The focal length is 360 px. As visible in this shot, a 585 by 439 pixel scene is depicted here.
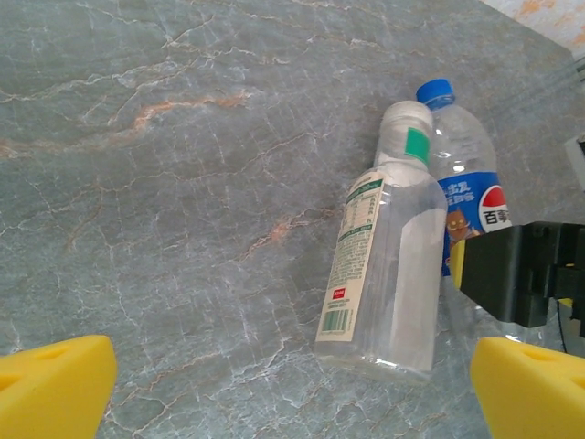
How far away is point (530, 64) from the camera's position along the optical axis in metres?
0.508

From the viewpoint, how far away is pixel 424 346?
20.0 centimetres

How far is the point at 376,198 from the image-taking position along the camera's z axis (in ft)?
0.745

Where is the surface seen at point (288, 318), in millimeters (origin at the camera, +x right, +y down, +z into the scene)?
(0, 64, 235)

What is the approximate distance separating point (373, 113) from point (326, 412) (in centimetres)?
24.5

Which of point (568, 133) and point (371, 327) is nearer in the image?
point (371, 327)

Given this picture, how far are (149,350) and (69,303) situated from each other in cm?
4.7

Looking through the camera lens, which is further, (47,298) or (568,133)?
(568,133)

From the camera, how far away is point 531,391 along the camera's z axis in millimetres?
73

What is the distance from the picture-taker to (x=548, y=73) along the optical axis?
0.529 metres

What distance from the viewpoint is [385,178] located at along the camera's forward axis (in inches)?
9.23

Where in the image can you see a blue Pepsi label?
(468, 178)

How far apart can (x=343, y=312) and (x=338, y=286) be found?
0.017 metres

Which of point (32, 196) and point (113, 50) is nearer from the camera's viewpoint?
point (32, 196)

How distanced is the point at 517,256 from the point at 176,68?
0.248 meters

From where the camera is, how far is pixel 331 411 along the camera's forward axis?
232 millimetres

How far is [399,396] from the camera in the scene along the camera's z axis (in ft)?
0.854

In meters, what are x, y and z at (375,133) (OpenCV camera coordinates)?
(0.077, -0.077, 0.319)
